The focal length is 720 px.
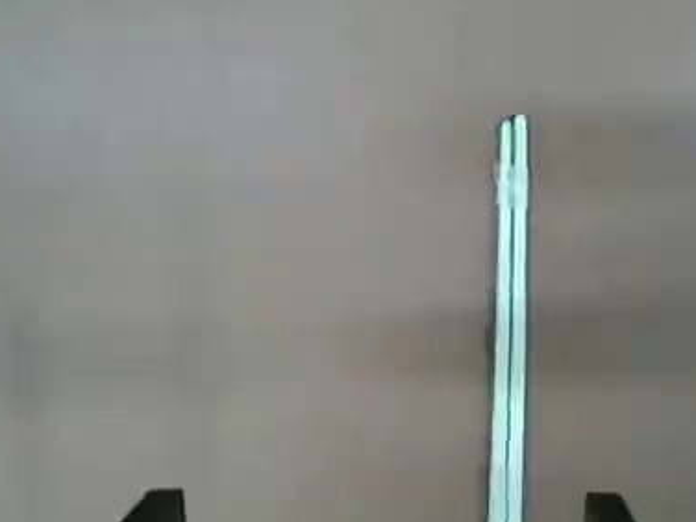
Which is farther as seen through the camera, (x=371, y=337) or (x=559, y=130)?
(x=371, y=337)

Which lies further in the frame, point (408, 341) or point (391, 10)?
point (408, 341)

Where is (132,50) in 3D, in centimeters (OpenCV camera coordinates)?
(-9.3, -9.2, 32.6)

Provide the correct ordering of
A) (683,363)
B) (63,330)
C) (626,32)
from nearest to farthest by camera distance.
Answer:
(626,32), (683,363), (63,330)

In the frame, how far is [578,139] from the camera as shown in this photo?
1.014 feet

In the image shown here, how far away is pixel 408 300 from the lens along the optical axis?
331 mm

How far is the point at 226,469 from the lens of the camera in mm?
357

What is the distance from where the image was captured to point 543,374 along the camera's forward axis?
33.0cm

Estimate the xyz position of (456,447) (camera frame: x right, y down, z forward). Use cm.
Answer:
(5.2, 9.0, 34.1)

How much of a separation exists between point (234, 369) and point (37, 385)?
9.6cm

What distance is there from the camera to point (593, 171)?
0.311 m

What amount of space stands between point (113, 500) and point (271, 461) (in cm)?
8.2

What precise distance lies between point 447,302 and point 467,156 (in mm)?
67

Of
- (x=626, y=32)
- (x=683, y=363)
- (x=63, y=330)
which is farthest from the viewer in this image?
(x=63, y=330)

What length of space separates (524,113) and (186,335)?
186 millimetres

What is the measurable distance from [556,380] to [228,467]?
164 millimetres

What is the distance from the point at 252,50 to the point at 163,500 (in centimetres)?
22.8

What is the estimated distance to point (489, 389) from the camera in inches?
13.16

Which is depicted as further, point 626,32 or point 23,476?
point 23,476

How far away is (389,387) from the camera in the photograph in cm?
34.0

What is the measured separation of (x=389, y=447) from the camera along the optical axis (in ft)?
1.132

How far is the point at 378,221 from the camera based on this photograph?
1.070ft

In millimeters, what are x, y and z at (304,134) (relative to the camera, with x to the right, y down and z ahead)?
(-18, -56, 323)
